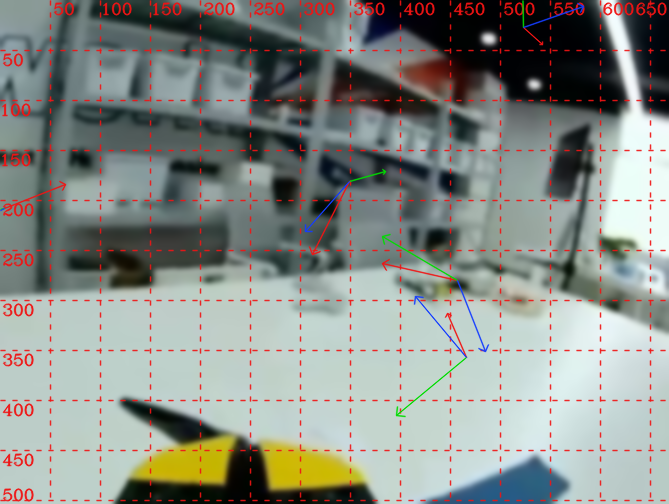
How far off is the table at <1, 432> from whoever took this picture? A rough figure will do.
Around 37 centimetres.
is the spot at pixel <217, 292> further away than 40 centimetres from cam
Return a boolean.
True
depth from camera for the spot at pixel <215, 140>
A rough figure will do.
Around 278 centimetres.
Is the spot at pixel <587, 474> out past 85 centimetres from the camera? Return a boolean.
False
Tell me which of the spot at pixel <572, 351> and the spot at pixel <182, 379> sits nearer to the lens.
The spot at pixel <182, 379>.
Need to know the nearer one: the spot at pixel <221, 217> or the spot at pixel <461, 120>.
The spot at pixel <221, 217>.
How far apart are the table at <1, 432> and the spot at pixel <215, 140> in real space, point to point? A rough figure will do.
Around 264 centimetres.
